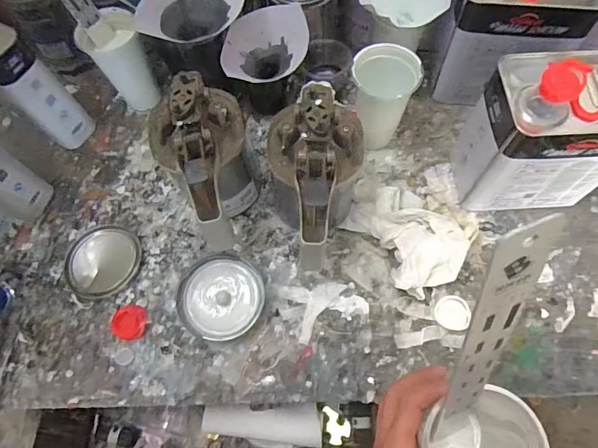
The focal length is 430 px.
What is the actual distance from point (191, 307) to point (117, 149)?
0.29 meters

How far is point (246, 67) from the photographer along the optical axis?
61.1 centimetres

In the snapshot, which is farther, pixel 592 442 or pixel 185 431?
pixel 592 442

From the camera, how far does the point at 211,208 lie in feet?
1.54

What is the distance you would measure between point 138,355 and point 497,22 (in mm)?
597

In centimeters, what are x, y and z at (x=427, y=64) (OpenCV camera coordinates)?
(20.8, -25.8, 67.2)

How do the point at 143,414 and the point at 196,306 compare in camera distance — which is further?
the point at 143,414

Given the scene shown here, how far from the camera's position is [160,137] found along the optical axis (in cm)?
46.5

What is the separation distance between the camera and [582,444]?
119.4 cm

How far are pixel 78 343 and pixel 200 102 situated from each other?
1.122ft

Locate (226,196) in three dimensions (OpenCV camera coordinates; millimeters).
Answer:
(-93, -36, 551)

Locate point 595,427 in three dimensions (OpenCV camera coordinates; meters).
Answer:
(0.835, 0.573, 1.200)

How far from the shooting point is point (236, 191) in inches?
22.06

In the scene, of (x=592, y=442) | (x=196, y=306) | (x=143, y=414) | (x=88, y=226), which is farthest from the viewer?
(x=592, y=442)

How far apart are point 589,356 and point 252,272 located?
16.68 inches

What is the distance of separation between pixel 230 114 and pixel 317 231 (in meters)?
0.16

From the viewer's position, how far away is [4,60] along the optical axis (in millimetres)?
502

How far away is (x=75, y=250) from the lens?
57.7 cm

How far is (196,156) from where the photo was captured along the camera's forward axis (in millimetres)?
444

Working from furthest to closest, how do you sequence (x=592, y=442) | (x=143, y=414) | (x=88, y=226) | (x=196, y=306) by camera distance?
(x=592, y=442) > (x=143, y=414) > (x=88, y=226) > (x=196, y=306)

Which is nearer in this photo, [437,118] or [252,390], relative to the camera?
[252,390]

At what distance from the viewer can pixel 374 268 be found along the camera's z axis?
0.56 meters

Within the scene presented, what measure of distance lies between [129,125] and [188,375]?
1.278ft
